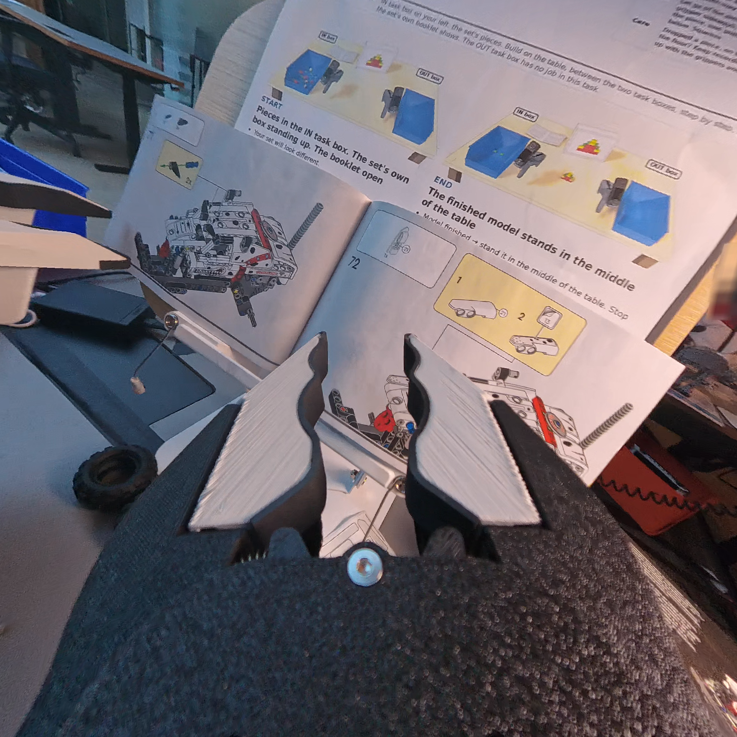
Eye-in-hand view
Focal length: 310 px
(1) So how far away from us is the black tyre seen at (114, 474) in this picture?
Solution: Approx. 27.6 cm.
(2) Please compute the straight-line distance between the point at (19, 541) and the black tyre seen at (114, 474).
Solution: Approx. 6.6 cm.
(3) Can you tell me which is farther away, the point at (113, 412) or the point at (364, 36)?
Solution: The point at (113, 412).
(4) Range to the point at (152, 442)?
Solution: Approx. 31.3 cm.
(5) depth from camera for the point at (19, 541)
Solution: Approx. 22.6 cm.
